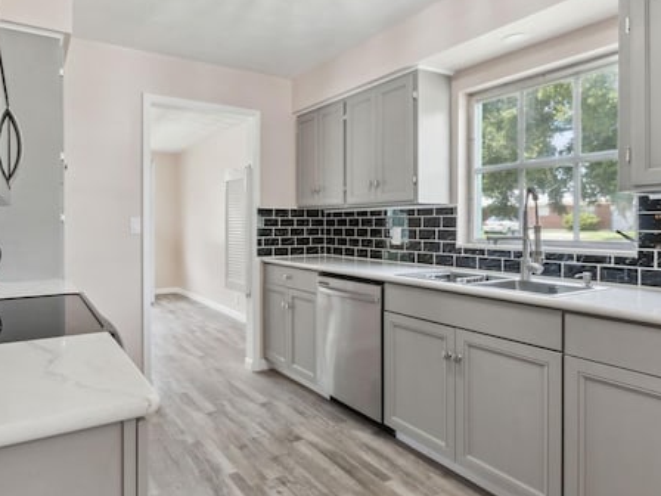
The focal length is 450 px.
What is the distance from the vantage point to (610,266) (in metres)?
2.34

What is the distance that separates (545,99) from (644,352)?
62.2 inches

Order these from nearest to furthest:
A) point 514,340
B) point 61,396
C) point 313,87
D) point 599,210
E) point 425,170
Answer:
point 61,396, point 514,340, point 599,210, point 425,170, point 313,87

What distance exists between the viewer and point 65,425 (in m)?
0.69

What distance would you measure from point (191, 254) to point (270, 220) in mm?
3668

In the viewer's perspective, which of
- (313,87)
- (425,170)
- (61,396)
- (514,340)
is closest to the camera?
(61,396)

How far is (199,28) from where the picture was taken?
281cm

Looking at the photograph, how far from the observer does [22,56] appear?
6.77 feet

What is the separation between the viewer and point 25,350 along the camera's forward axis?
99 centimetres

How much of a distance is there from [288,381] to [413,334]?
145cm

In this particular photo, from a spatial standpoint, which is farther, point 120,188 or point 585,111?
point 120,188

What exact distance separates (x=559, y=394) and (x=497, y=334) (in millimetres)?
311

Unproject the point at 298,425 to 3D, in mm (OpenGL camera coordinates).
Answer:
(-203, -1062, -2783)

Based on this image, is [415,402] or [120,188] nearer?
[415,402]

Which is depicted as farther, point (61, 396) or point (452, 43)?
point (452, 43)

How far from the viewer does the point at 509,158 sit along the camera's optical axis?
288 cm

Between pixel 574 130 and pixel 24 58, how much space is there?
2.88 meters

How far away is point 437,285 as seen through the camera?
7.57ft

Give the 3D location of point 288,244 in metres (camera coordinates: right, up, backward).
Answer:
(-0.38, 0.04, -4.00)

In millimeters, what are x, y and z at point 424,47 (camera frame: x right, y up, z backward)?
(547, 1194, -2727)

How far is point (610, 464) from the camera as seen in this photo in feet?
5.81

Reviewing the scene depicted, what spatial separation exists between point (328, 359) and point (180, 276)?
5046 millimetres

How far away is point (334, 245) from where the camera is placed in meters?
4.18
